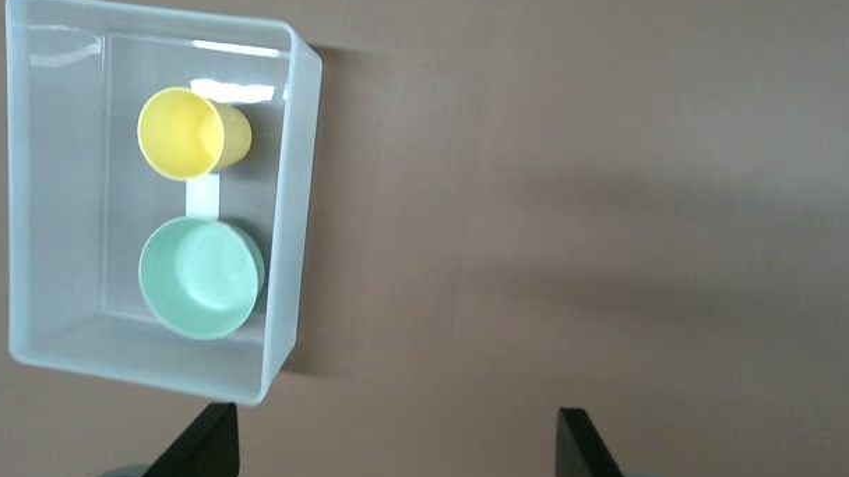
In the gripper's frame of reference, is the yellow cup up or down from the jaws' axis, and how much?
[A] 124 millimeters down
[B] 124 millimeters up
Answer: B
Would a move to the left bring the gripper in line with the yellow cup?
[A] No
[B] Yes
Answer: B
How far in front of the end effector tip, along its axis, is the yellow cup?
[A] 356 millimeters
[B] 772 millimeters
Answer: A
